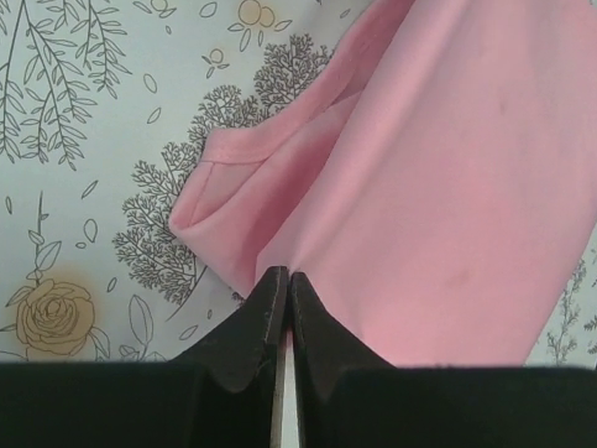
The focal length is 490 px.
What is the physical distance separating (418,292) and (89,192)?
0.487ft

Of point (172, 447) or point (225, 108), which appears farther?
point (225, 108)

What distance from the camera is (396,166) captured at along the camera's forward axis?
0.687 feet

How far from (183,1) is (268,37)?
38mm

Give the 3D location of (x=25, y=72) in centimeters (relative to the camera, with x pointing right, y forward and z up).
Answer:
(-9.3, 16.2, 5.2)

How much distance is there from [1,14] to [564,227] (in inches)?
11.26

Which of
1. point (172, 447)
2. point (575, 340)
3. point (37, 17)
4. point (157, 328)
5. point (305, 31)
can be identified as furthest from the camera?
point (575, 340)

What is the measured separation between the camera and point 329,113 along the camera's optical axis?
0.209 metres

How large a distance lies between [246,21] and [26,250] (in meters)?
0.123

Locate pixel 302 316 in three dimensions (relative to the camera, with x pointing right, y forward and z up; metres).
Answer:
(0.001, 0.104, -0.020)

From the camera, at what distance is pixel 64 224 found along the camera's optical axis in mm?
173

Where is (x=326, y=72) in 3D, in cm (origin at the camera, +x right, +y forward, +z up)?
(1.3, 21.4, 6.7)

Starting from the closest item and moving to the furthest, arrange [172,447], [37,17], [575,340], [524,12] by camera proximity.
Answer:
[172,447] < [37,17] < [524,12] < [575,340]

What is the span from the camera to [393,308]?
220 mm

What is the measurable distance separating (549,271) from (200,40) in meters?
0.223

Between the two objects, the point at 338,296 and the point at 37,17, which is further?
the point at 338,296

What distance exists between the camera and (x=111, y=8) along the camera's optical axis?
17.4 cm

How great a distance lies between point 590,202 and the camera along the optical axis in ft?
0.933

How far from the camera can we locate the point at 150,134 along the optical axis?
184mm

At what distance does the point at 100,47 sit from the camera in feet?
0.568

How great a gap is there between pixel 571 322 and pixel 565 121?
14.0 cm

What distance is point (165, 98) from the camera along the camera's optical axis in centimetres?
18.6

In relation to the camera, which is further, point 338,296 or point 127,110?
point 338,296
